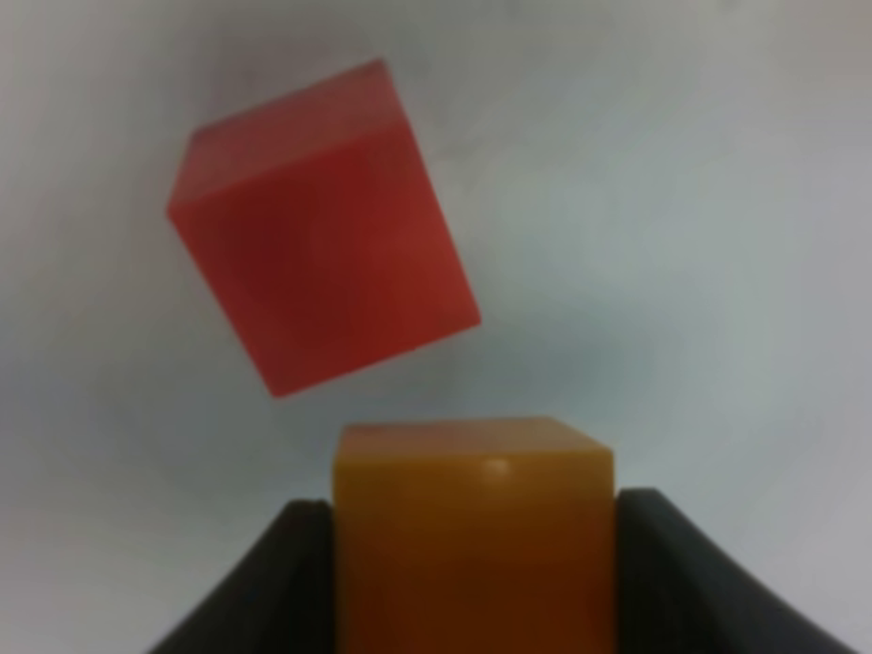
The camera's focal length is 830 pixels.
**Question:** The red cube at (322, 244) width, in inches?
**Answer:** 1.5 in

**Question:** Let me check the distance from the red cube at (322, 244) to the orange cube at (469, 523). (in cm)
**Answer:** 5.0 cm

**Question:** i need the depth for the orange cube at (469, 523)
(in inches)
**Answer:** 4.6 in

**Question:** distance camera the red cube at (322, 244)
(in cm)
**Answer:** 13.4 cm

